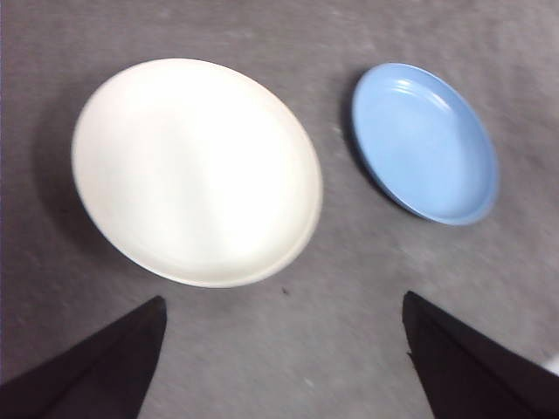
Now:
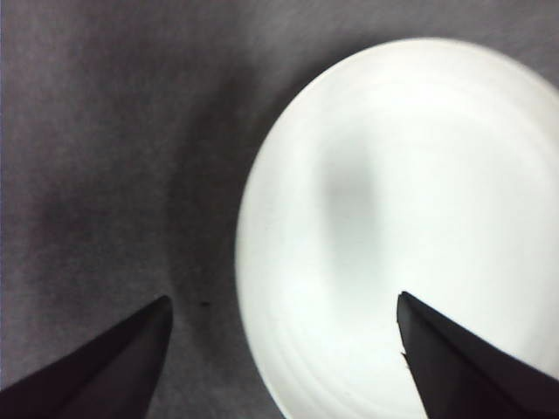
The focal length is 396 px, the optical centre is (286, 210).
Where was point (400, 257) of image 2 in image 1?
[185, 176]
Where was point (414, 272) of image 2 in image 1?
[195, 183]
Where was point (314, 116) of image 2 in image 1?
[115, 101]
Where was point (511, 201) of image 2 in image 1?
[249, 144]
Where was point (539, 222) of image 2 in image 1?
[268, 154]
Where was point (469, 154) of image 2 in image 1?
[219, 121]
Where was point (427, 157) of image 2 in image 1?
[195, 124]
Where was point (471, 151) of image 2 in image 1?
[220, 119]
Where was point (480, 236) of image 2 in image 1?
[233, 162]
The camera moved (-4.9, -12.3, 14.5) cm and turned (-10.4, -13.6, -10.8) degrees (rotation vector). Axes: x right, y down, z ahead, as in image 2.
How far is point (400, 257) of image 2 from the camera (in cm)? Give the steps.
Match in image 1: (185, 176)
Lens distortion: small
With the camera's turn undone = (185, 176) rotated by (10.4, 13.6, 10.8) degrees = (294, 94)
Disparity in y = 94 − 257 = -163 px
Pixels from centre = 94 − 210 = -116 px
Depth = (focal length × move down − pixels from centre × move ahead) / disparity = (396 × (-12.3) − (-116) × 14.5) / (-163) = (-4870.8 − (-1682)) / (-163) = -3188.8 / (-163) = 19.6 cm
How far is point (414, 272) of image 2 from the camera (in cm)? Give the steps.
Match in image 1: (195, 183)
Lens distortion: small
With the camera's turn undone = (195, 183) rotated by (10.4, 13.6, 10.8) degrees = (302, 103)
Disparity in y = 103 − 272 = -169 px
Pixels from centre = 103 − 210 = -107 px
Depth = (focal length × move down − pixels from centre × move ahead) / disparity = (396 × (-12.3) − (-107) × 14.5) / (-169) = (-4870.8 − (-1551.5)) / (-169) = -3319.3 / (-169) = 19.6 cm
